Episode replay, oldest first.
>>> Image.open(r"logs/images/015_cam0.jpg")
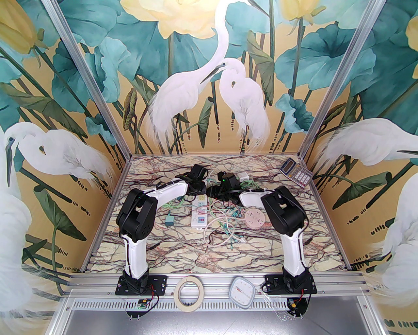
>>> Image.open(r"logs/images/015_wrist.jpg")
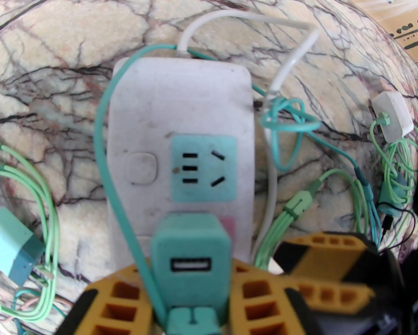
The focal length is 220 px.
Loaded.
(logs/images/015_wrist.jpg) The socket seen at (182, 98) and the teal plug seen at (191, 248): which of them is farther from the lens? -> The socket
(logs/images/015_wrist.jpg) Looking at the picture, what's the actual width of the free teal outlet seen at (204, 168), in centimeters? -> Approximately 3.3 centimeters
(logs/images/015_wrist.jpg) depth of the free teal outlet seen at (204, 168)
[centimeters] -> Approximately 10.9 centimeters
